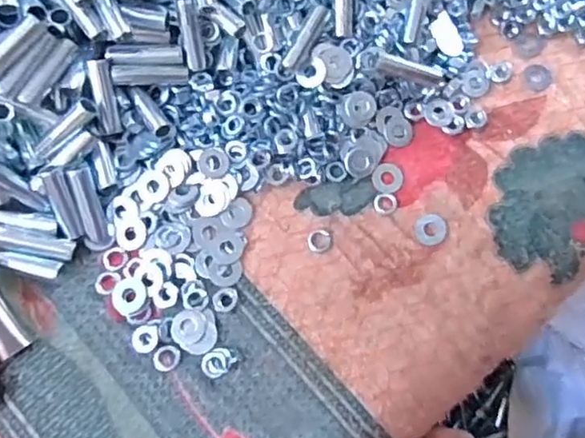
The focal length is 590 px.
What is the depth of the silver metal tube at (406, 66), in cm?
35.8
